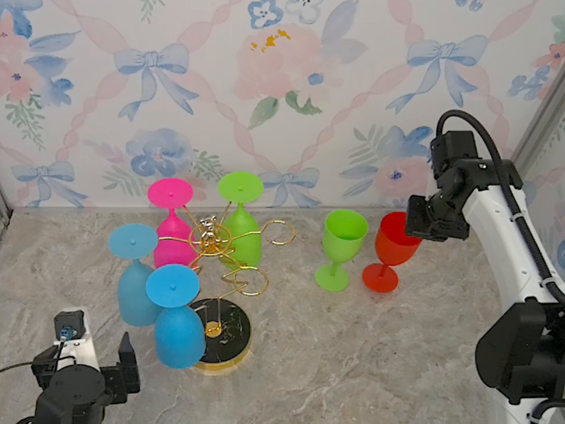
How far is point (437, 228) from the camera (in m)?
0.84
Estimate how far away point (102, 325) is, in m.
1.03
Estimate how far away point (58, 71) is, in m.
1.00
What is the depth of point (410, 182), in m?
1.21
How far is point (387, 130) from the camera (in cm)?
110.3
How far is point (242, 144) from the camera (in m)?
1.13
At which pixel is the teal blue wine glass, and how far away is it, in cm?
(135, 242), 77.3 cm
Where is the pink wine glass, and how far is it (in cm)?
(176, 243), 77.5 cm
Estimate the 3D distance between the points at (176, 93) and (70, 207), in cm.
41.8
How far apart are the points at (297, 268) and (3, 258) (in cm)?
66.0
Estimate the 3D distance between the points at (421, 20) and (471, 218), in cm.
44.7
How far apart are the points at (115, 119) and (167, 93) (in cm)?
12.9
